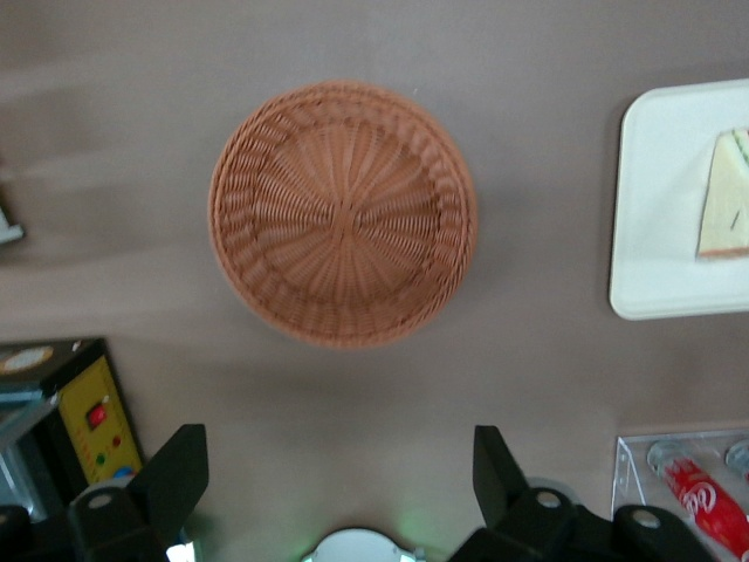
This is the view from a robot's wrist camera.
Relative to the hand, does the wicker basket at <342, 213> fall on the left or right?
Confirmed: left.
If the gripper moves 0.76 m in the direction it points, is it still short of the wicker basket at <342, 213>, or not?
no
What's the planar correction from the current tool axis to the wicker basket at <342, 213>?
It's 0.027 m left and 0.076 m up in the gripper's frame.
